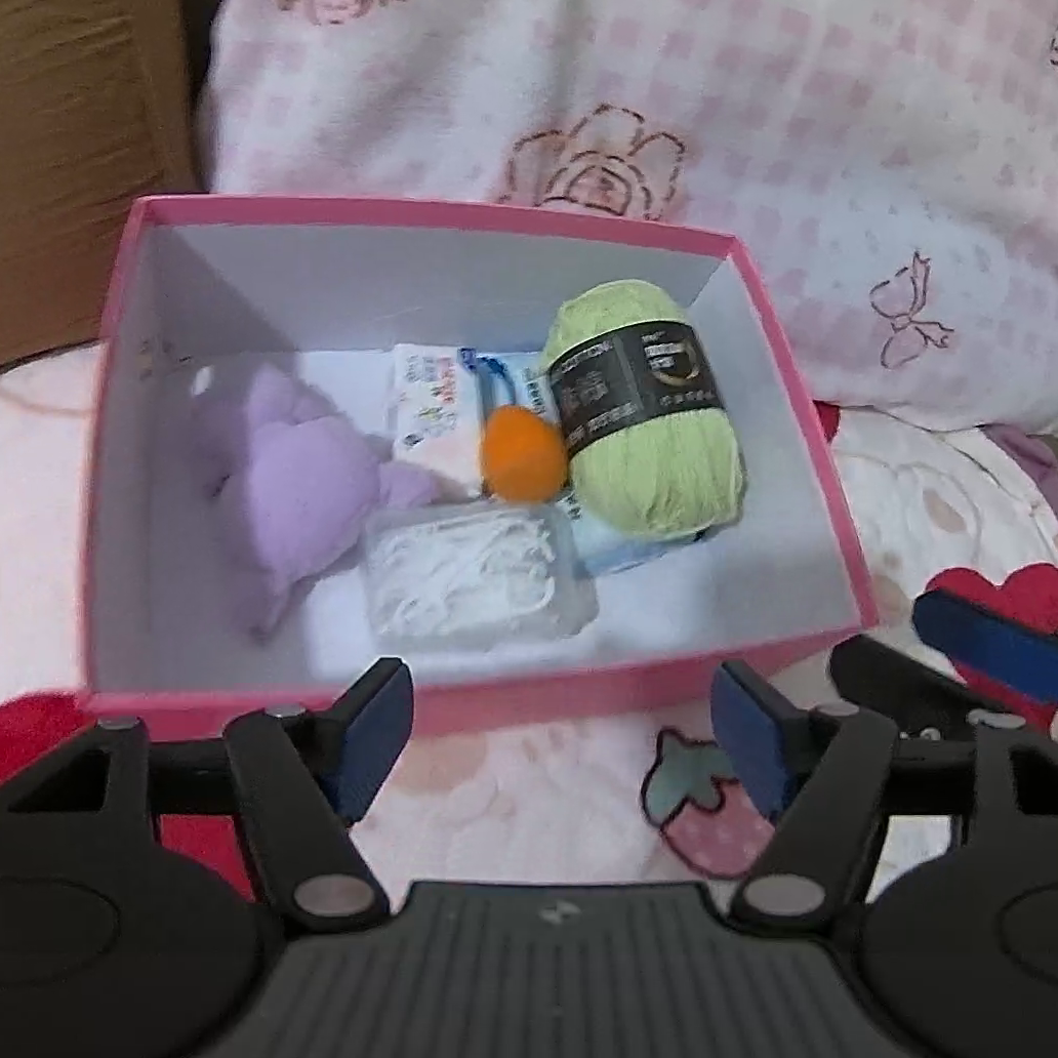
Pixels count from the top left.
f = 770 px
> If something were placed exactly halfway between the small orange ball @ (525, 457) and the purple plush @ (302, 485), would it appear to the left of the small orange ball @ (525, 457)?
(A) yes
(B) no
A
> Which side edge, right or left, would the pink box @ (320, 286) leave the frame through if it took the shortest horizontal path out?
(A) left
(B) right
A
